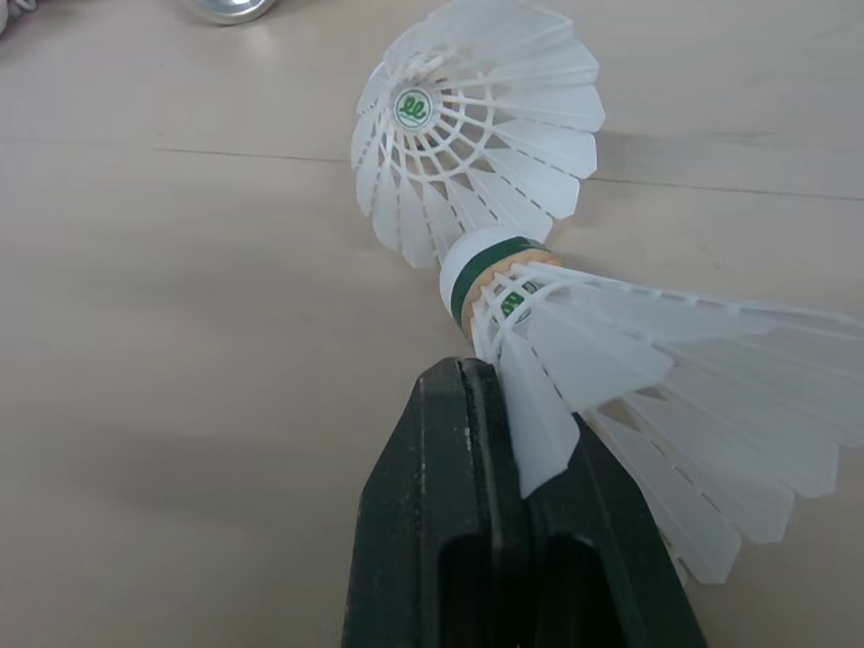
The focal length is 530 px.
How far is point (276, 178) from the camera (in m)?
0.157
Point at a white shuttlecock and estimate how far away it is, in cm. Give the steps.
Pixel: (481, 111)
Endpoints: (351, 149), (601, 108)
Span in the image = √((601 − 351)² + (149 − 108)²) = 253 px
Real span ≈ 6.7 cm
Depth = focal length × real span ÷ span in the image = 530 × 6.7 ÷ 253 = 14.0 cm
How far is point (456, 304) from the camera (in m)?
0.113
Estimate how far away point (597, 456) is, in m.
0.069
